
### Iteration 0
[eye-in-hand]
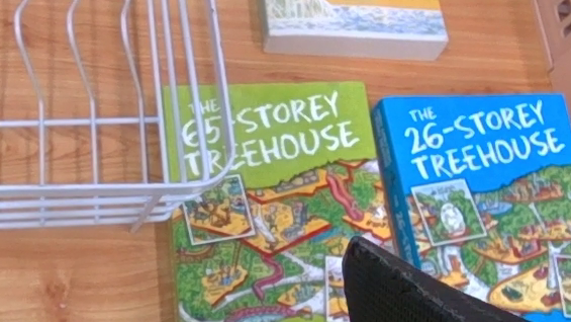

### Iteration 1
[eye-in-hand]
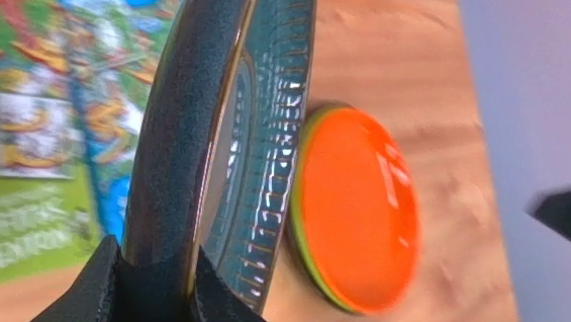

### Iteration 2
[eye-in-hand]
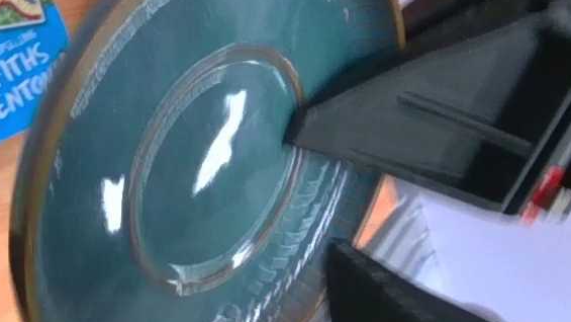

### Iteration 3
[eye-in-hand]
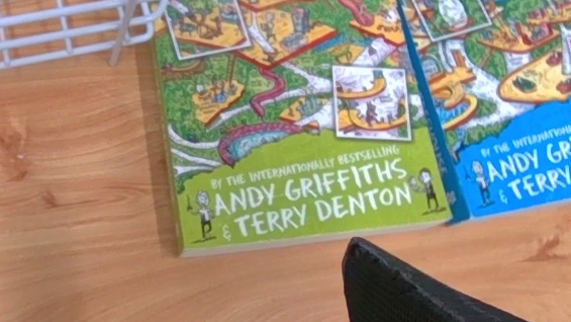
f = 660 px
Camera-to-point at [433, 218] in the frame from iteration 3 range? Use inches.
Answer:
13 in.
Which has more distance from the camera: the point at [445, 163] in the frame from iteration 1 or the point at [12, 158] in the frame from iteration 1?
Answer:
The point at [445, 163] in the frame from iteration 1.
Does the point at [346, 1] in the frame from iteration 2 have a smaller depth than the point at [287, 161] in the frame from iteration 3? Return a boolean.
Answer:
True
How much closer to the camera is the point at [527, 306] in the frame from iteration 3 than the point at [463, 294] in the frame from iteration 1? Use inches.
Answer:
13 in.
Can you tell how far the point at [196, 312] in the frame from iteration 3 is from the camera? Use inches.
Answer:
12 in.
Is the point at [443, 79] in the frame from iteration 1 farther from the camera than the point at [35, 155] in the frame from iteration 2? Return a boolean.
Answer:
True
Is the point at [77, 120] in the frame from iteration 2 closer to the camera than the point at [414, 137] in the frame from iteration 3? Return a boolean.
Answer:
True
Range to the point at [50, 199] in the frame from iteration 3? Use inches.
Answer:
12 in.
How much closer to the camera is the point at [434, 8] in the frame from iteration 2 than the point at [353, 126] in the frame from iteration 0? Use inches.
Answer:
8 in.
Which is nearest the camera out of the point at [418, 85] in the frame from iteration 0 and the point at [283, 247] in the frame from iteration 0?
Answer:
The point at [283, 247] in the frame from iteration 0.
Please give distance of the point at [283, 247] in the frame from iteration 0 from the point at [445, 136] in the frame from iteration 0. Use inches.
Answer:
5 in.
